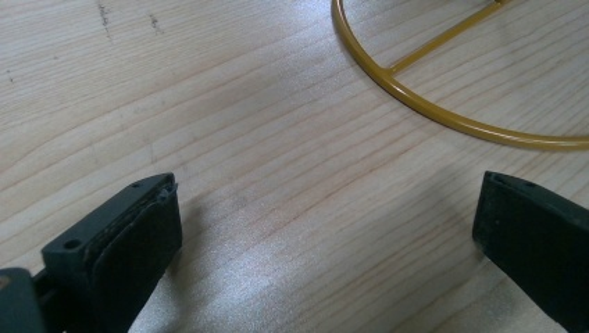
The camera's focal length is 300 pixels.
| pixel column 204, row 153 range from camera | 6 inches |
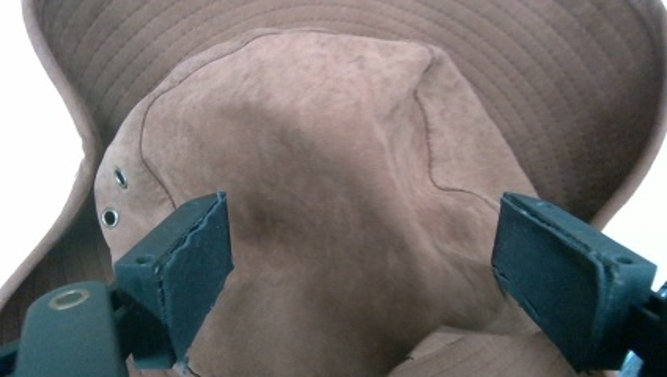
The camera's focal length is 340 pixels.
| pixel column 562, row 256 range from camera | 3 inches |
